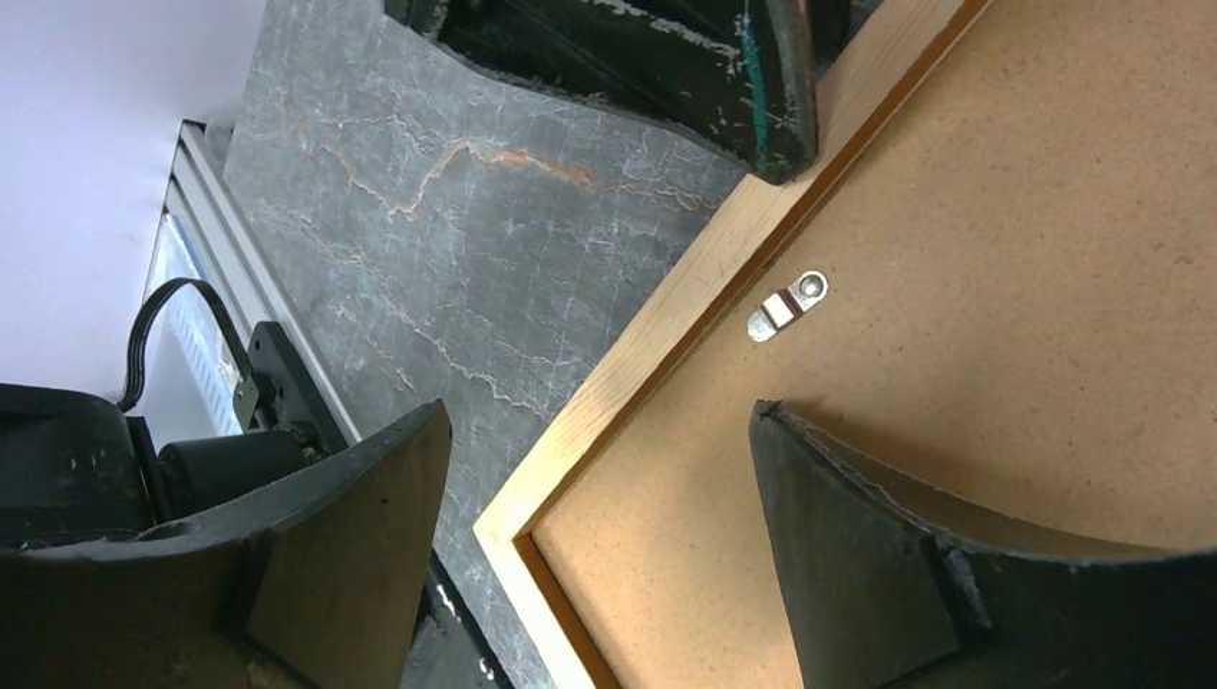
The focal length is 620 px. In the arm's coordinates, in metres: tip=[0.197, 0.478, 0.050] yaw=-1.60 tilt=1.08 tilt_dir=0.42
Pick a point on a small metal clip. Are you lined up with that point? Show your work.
Small metal clip: at (792, 300)
Where the gripper would land if lowered vertically: (668, 409)
Offset right in the picture ≈ 0.037 m
Offset up in the picture ≈ 0.028 m
Picture right, in the arm's axes = (cos(yaw), sin(yaw)) = (cos(-1.60), sin(-1.60)) = (-0.029, -1.000)
Picture up, in the arm's axes = (-sin(yaw), cos(yaw)) = (1.000, -0.029)
Move = offset right × picture right + offset up × picture up = 0.037 × (-0.029, -1.000) + 0.028 × (1.000, -0.029) = (0.027, -0.038) m
Goal = tip + move = (0.197, 0.478) + (0.027, -0.038) = (0.224, 0.440) m
Distance to move = √(0.027² + (-0.038)²) = 0.047 m
Lined up (within 0.02 m)? 0.047 ≥ 0.02, so no
